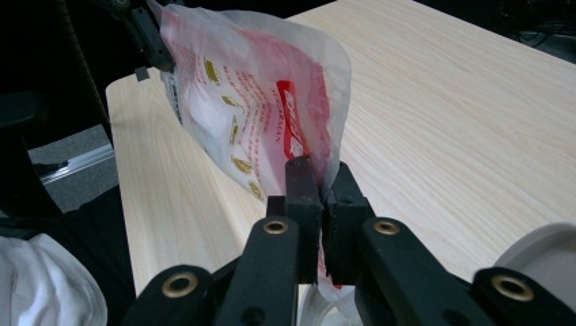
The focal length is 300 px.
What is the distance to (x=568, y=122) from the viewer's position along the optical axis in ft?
1.089

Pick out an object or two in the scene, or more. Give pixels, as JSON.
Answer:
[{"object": "film", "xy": [272, 116]}]

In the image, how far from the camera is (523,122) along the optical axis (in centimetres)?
34.1

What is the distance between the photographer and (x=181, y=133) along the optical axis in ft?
1.326

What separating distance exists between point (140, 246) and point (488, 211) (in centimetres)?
34.0

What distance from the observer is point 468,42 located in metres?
0.462

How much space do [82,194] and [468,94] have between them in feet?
4.345

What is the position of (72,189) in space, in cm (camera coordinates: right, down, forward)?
(-87.1, 10.8, 118.8)

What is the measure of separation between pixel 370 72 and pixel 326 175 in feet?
1.282

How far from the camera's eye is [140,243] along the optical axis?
0.983 ft

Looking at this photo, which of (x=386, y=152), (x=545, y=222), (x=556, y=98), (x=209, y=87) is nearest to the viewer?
(x=209, y=87)

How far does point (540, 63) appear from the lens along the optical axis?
16.03 inches

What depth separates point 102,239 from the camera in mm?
391

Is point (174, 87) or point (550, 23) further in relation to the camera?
point (550, 23)

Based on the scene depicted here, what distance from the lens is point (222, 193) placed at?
32.9cm

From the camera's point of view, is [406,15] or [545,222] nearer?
[545,222]

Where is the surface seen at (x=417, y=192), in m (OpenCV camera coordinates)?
(0.132, 0.030, 0.299)

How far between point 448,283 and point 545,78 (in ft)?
1.552
